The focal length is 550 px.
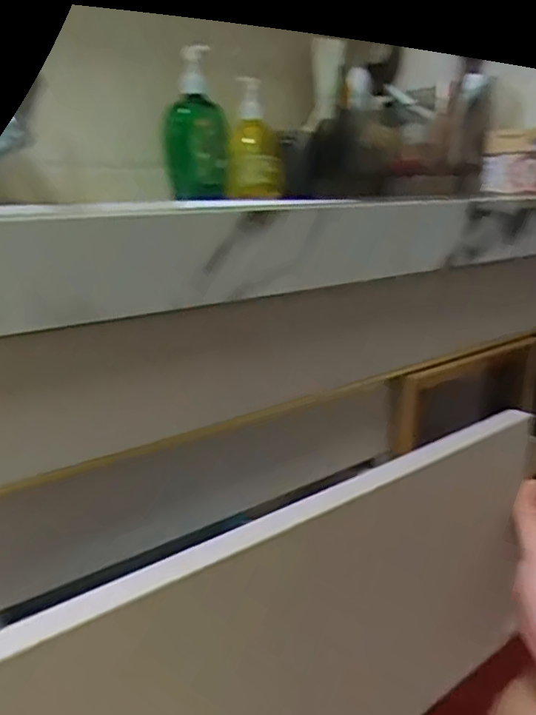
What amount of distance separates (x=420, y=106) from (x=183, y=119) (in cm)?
39.9

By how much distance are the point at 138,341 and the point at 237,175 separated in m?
0.676

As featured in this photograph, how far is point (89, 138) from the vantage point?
698 mm

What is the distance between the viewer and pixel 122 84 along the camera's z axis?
2.214 feet

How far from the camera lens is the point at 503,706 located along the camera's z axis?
0.444 meters

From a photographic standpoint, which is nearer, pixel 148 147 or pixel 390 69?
pixel 148 147

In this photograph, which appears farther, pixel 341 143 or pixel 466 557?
pixel 341 143

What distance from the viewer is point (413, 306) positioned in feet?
1.573

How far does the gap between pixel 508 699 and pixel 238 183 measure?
782mm

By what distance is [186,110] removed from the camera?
0.731 metres

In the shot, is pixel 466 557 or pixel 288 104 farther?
pixel 288 104

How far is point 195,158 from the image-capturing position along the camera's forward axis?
75.6 cm

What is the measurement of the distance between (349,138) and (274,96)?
0.262 meters

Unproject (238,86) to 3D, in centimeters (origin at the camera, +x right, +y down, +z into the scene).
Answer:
(-4.5, -40.4, 81.8)

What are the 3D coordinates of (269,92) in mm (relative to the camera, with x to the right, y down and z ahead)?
(2, -503, 1047)

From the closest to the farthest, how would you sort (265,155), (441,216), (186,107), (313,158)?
(441,216) → (186,107) → (265,155) → (313,158)

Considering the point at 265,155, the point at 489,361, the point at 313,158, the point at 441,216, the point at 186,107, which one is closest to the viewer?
the point at 441,216

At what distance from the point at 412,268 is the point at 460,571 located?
26.5cm

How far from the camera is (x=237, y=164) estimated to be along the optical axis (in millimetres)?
903

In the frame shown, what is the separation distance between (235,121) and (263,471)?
643 millimetres

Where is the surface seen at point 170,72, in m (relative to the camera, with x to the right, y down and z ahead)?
(-0.123, -0.360, 0.696)

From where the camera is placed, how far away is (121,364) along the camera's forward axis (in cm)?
31.3

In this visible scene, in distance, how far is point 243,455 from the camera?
0.389 metres
